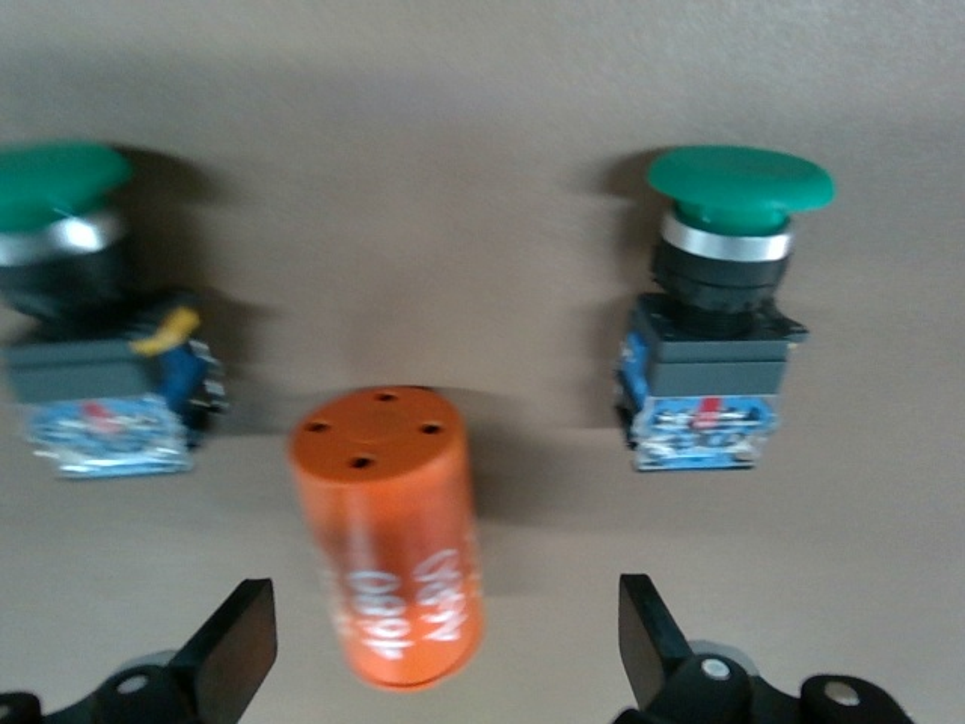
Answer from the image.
In this photo, which edge of the green-capped button at (x=729, y=189) faces toward the orange cylinder at (x=380, y=456): right or left? left
Suppose a toy car drives from the green-capped button at (x=729, y=189) straight to the photo's left side. Does it have to cross the middle of the photo? yes
Ranking the objects by how close they appear to the image's bottom edge, closest first, does the orange cylinder at (x=380, y=456) rank above the green-capped button at (x=729, y=189)? yes
In OpenGL-style texture coordinates with v = 0 at the bottom of the image, which has the smaller v, the green-capped button at (x=729, y=189) or the orange cylinder at (x=380, y=456)? the orange cylinder
